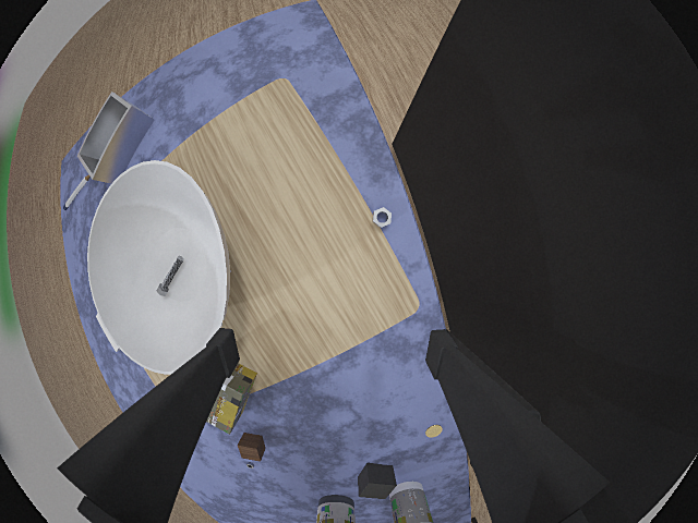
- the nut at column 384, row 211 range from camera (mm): 219
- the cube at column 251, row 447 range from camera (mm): 221
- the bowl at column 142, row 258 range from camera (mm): 219
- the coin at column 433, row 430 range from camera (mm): 245
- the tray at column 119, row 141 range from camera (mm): 182
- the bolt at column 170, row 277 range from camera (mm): 217
